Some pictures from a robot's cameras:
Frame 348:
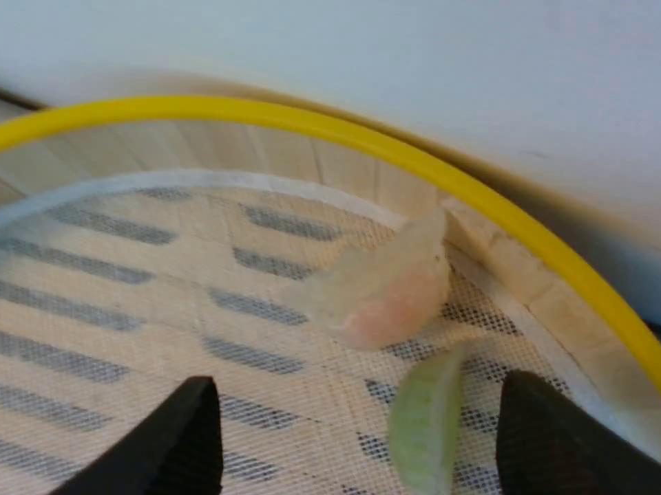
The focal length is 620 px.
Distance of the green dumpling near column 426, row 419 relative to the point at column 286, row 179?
8.0 cm.

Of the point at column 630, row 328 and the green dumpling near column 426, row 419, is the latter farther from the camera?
Yes.

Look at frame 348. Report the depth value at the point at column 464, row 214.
15.6 cm.

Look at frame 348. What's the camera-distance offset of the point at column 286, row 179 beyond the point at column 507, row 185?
3.3 cm.

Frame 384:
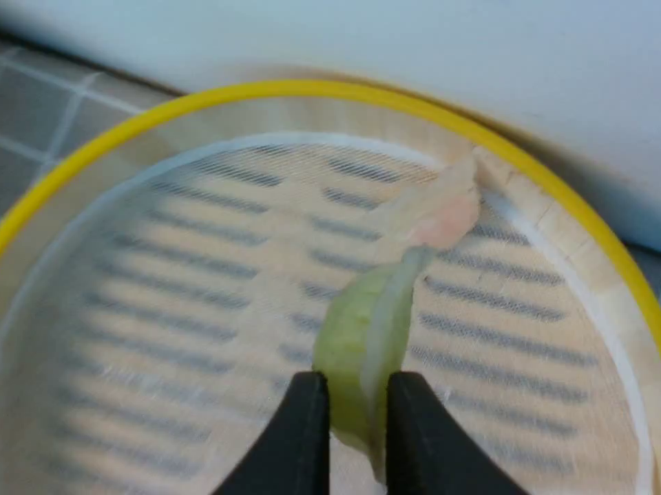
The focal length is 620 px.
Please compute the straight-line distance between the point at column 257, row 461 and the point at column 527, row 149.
17.0 cm.

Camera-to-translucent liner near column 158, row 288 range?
25.5 cm.

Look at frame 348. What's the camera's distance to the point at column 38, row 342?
18.1 cm.

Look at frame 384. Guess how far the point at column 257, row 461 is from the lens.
8.4 cm.

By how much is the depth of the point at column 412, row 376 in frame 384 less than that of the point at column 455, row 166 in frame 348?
4.5 cm.

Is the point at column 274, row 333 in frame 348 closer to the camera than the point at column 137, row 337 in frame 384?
Yes.

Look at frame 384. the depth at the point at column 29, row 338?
26.0 cm.

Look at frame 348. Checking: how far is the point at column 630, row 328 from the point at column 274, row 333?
9.2 cm.

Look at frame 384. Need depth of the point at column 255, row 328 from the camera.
24.8 cm.

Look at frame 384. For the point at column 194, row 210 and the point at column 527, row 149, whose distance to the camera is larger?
The point at column 194, row 210.

